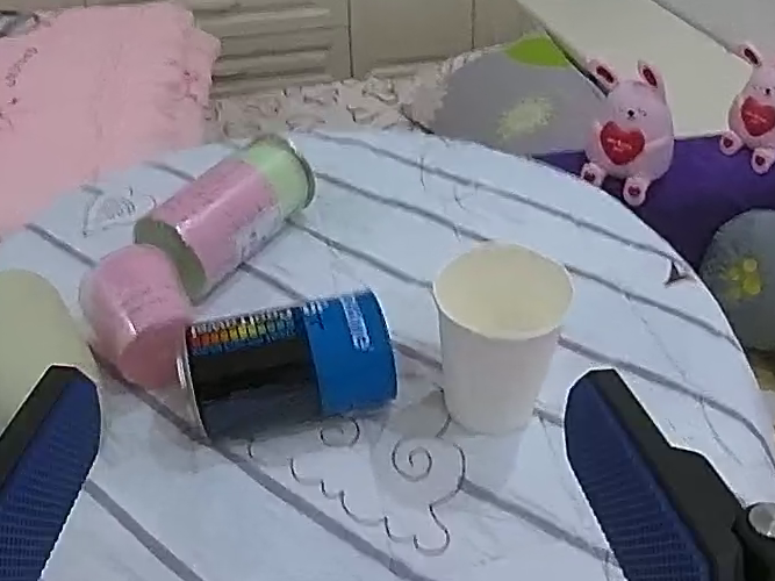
How long is the blue-and-black can please, in cm?

10.9 cm

Let me know whether the blue-and-black can exceeds 3 cm in width. Write 1 for yes and 0 for no.

1

how long is the white paper cup
Give it in cm.

10.0 cm

At what distance from the camera does the white paper cup appear, in cm?

36.8 cm

